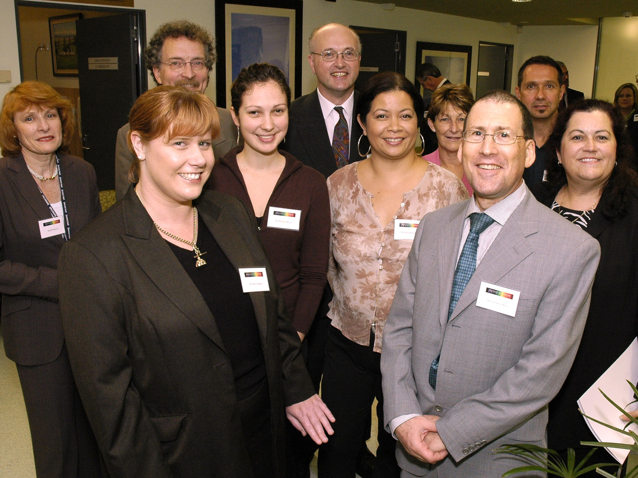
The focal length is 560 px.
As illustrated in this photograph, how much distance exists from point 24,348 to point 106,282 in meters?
1.04

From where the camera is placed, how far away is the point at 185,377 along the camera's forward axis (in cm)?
151

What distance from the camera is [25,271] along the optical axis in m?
2.20

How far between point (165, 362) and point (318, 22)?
19.9ft

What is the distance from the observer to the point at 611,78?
363 inches

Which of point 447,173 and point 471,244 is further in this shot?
point 447,173

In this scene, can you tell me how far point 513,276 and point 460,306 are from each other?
0.56 feet

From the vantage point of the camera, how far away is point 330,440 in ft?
7.50

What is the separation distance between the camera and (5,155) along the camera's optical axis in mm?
2366

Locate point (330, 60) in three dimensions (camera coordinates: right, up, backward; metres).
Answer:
(0.06, 0.94, -2.96)

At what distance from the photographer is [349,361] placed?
2.23m

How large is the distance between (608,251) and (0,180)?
2.29m

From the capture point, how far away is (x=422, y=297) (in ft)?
5.60

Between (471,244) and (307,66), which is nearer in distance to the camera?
(471,244)

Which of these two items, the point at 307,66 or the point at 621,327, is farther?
the point at 307,66

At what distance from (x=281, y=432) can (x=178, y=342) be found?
1.74 ft

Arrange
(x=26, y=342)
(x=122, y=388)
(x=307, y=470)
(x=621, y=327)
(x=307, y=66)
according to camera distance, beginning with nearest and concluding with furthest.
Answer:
1. (x=122, y=388)
2. (x=621, y=327)
3. (x=26, y=342)
4. (x=307, y=470)
5. (x=307, y=66)

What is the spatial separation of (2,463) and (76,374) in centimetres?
210

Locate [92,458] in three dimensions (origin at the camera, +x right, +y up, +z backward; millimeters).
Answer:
(-971, -942, -2439)

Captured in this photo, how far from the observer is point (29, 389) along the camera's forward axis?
2234mm

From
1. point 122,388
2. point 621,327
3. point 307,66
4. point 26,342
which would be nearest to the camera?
point 122,388

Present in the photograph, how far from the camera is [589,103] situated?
2026 mm

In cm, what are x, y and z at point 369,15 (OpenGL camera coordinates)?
(67, 295, -739)
